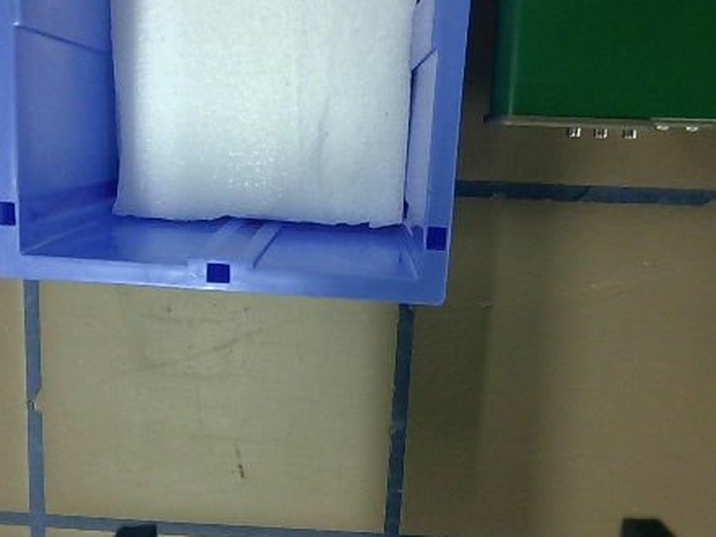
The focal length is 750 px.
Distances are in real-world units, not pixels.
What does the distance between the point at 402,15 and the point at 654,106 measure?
0.140 meters

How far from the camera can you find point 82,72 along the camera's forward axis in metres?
0.384

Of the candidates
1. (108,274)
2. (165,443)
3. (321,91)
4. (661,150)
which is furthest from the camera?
(165,443)

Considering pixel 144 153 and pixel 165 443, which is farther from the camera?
pixel 165 443

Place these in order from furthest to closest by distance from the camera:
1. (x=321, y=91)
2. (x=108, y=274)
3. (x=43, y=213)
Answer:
(x=321, y=91)
(x=43, y=213)
(x=108, y=274)

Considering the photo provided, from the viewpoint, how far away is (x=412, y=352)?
48.5 cm

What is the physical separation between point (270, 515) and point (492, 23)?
342 millimetres

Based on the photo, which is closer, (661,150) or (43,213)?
(43,213)

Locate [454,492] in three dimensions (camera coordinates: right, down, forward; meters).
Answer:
(0.064, 0.148, 0.503)

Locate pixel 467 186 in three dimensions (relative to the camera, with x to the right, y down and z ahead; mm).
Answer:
(67, -50, 465)

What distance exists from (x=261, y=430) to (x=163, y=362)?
0.256 ft

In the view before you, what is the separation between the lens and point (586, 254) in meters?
0.474

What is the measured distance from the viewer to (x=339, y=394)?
489mm

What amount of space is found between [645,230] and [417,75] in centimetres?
18.1

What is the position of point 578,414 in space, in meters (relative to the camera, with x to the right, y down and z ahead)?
(0.142, 0.094, 0.494)

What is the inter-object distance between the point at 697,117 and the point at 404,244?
16.0 cm

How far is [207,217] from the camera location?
43.2cm

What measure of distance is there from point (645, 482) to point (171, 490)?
313 mm

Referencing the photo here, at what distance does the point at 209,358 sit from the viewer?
1.588 ft

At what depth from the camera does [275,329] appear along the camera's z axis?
48.1 cm

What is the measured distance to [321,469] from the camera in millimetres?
499

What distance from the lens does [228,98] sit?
1.381 ft

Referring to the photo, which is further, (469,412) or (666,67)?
(469,412)
